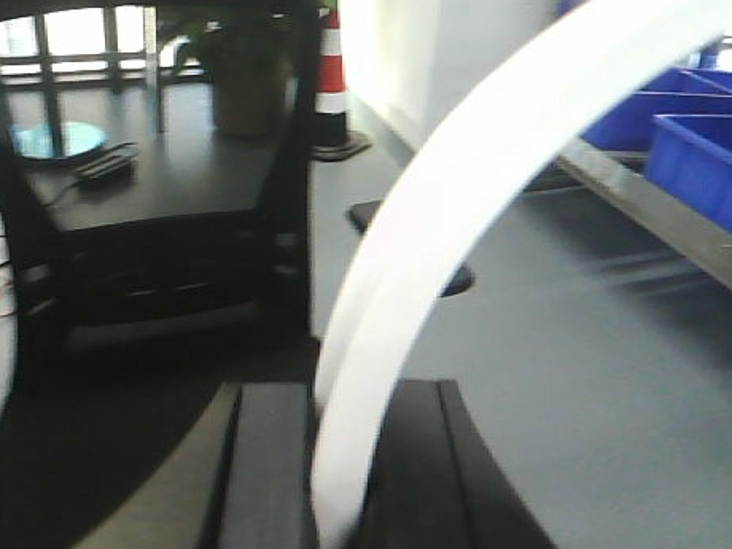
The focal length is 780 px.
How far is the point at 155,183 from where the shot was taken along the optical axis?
1.055 metres

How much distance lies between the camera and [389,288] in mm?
89

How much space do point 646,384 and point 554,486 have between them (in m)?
0.409

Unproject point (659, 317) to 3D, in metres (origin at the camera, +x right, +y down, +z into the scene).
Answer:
(0.725, 0.103, 2.024)

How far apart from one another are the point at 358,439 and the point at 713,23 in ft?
0.189

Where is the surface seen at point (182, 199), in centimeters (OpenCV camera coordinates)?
(-25.6, -10.4, 108.8)

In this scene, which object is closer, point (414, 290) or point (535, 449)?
point (414, 290)

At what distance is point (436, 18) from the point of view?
2.188 m

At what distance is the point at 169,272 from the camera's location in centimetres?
113.6

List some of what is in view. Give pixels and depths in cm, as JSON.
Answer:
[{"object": "PVC pipe", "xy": [519, 134], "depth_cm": 8.3}]

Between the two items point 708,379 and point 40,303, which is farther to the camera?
point 708,379

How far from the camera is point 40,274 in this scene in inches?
41.20

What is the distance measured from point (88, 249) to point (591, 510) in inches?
39.38

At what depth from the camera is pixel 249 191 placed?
1124 mm

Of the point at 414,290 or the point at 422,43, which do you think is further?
the point at 422,43

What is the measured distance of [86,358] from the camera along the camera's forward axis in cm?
112.8

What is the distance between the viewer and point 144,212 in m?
1.071

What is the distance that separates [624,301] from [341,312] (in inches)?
81.88
